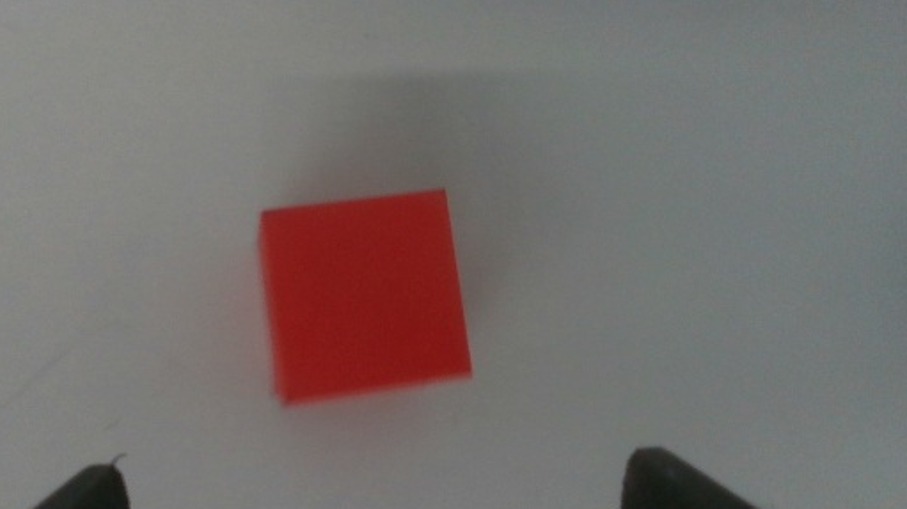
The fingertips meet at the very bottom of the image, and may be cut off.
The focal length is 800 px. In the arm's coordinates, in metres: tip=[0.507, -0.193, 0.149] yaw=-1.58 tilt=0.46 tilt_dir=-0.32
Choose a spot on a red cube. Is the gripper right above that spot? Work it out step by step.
Red cube: pixel (357, 254)
Spot straight below the gripper: (309, 426)
Error right in the picture ≈ 0.011 m
Error up in the picture ≈ 0.048 m
Picture right, in the arm's axes = (cos(yaw), sin(yaw)) = (cos(-1.58), sin(-1.58)) = (-0.009, -1.000)
Picture up, in the arm's axes = (-sin(yaw), cos(yaw)) = (1.000, -0.009)
Move = error right × picture right + error up × picture up = 0.011 × (-0.009, -1.000) + 0.048 × (1.000, -0.009) = (0.048, -0.011) m
New position = tip + move = (0.507, -0.193) + (0.048, -0.011) = (0.555, -0.204) m
Length of the move = √(0.048² + (-0.011)²) = 0.049 m
Lined up (within 0.02 m)? 0.049 ≥ 0.02, so no
